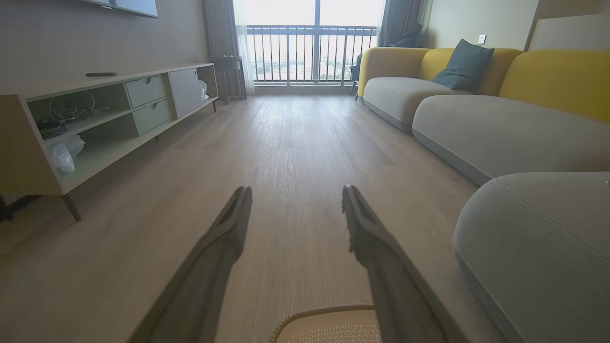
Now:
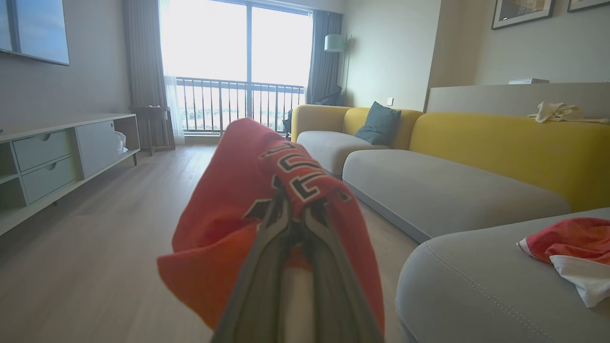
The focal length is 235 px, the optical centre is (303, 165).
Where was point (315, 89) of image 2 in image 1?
[390, 29]
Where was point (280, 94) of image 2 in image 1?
[350, 38]
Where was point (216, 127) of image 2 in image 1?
[283, 77]
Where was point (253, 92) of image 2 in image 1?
[321, 37]
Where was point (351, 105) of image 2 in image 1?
[433, 46]
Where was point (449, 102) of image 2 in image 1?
[559, 37]
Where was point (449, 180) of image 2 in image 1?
[541, 126]
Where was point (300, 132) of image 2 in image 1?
[369, 79]
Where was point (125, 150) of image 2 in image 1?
[206, 97]
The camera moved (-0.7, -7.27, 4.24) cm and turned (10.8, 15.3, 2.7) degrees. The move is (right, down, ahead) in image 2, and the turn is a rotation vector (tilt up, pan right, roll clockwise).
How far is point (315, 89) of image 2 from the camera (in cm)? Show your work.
Same point in image 1: (390, 29)
Lens distortion: small
With the camera's turn undone = (390, 29) rotated by (-10.8, -15.3, -2.7) degrees = (315, 86)
Shift in y = 86 - 89 = -3 px, too small to triangulate
Depth: about 384.6 cm
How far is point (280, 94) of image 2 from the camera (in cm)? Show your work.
Same point in image 1: (350, 38)
Lens distortion: small
With the camera's turn undone = (350, 38) rotated by (-10.8, -15.3, -2.7) degrees = (281, 91)
Shift in y = 91 - 94 = -3 px, too small to triangulate
Depth: about 377.5 cm
